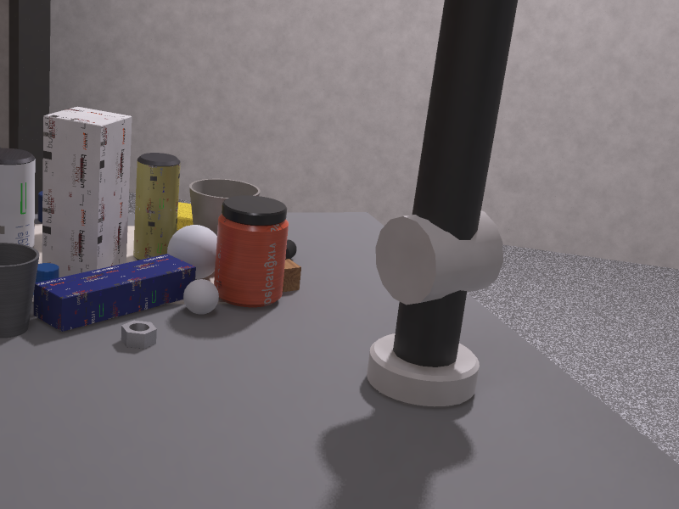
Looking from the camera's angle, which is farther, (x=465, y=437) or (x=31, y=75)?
(x=31, y=75)

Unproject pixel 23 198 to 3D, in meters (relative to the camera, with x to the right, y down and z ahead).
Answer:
(-0.387, -0.068, 1.238)

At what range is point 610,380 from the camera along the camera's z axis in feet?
10.092

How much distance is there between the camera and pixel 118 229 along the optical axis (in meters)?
1.193

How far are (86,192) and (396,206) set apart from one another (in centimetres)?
319.0

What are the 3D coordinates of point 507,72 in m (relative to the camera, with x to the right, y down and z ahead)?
(0.674, -0.728, 4.048)

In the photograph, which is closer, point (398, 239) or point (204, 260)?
point (398, 239)

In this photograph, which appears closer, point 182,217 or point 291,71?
point 182,217

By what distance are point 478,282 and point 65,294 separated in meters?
0.427

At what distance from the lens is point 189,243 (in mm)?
1207

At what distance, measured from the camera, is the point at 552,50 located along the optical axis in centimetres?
399.9

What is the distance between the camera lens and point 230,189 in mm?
1357

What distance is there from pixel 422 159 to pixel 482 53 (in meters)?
0.117

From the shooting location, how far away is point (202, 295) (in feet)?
3.702

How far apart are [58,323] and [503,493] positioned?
0.497m

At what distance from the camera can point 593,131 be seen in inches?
160.43

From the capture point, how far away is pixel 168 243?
1.273 metres
